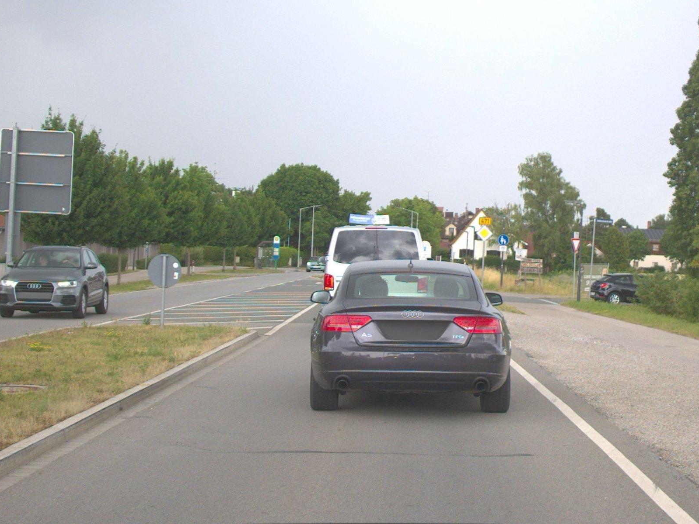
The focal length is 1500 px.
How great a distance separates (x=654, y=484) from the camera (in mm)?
9831

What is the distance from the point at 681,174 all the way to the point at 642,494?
209 feet

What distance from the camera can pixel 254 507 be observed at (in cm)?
877

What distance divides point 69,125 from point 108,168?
2806mm

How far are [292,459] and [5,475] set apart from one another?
219cm

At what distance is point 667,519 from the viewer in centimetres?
861

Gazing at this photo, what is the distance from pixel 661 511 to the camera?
880 cm

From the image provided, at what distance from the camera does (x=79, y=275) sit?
107ft

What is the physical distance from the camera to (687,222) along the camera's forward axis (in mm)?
70924

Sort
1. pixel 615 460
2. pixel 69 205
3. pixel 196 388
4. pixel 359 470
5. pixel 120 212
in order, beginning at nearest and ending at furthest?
pixel 359 470 < pixel 615 460 < pixel 196 388 < pixel 69 205 < pixel 120 212

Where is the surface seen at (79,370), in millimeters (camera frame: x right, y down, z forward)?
(-3063, 1227, 17040)

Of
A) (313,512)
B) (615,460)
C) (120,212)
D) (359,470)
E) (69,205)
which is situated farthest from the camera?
(120,212)

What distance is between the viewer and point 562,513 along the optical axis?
8681 mm

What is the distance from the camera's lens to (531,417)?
13682mm

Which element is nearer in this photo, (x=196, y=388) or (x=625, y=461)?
(x=625, y=461)

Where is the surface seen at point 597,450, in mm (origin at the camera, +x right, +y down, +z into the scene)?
(1907, 1437, 11484)

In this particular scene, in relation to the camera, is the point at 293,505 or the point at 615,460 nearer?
the point at 293,505

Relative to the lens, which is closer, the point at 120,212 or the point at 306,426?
the point at 306,426

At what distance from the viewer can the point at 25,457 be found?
10.0m

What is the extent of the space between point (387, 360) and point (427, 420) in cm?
93

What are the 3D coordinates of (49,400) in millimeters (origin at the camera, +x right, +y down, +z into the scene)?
(-2696, 1235, 13464)

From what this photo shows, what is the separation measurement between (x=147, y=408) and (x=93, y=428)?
2063mm

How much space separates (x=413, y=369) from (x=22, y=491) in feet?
14.0
